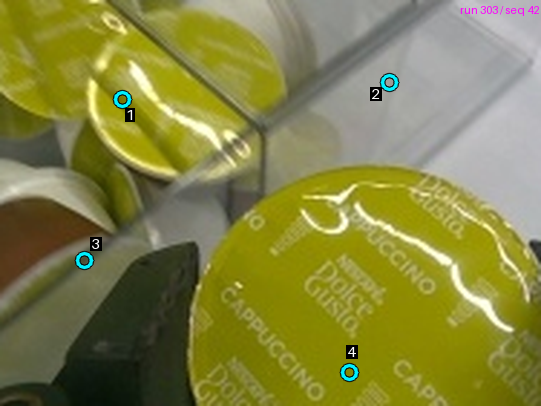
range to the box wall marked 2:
0.17 meters.
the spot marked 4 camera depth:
0.08 meters.
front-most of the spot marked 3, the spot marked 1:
The spot marked 3.
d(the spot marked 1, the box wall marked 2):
0.07 meters.
